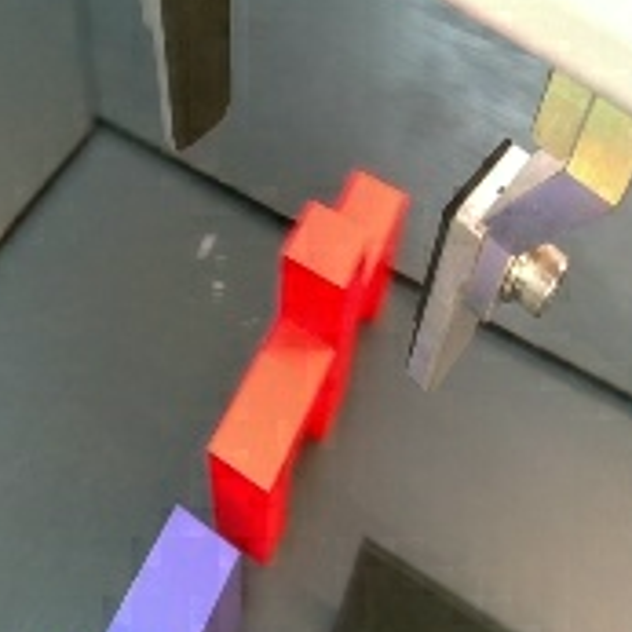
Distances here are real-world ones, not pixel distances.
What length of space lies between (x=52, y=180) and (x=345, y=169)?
0.687 ft

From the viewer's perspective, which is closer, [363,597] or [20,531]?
[363,597]

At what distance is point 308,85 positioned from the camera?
0.384m

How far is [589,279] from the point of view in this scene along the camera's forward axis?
0.345 m

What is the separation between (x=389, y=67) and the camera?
37.0 cm

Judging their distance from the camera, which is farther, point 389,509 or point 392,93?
point 392,93

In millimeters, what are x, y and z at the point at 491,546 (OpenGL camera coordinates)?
(90, -90, -302)

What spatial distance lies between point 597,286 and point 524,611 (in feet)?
0.483

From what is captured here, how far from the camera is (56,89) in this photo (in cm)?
40.3

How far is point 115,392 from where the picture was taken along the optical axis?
1.061 ft

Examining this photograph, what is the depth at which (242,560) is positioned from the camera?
0.937 feet

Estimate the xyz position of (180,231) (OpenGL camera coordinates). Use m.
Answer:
(-0.093, 0.043, -0.386)

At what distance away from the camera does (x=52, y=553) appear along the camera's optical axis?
27.6 centimetres

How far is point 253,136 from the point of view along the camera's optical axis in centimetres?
39.5

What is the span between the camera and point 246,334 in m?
0.350

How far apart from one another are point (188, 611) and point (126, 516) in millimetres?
98

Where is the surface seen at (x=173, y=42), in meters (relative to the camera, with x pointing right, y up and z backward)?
(-0.033, 0.047, -0.130)

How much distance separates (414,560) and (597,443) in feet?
0.404

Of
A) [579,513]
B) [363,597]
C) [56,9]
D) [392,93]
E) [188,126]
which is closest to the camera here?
[188,126]

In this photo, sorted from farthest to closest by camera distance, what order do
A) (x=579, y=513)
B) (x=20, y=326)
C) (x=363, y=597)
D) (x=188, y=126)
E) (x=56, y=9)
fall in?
1. (x=56, y=9)
2. (x=20, y=326)
3. (x=579, y=513)
4. (x=363, y=597)
5. (x=188, y=126)

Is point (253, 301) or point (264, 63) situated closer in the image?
point (253, 301)

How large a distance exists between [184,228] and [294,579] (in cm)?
19.5

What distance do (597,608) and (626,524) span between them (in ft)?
0.140
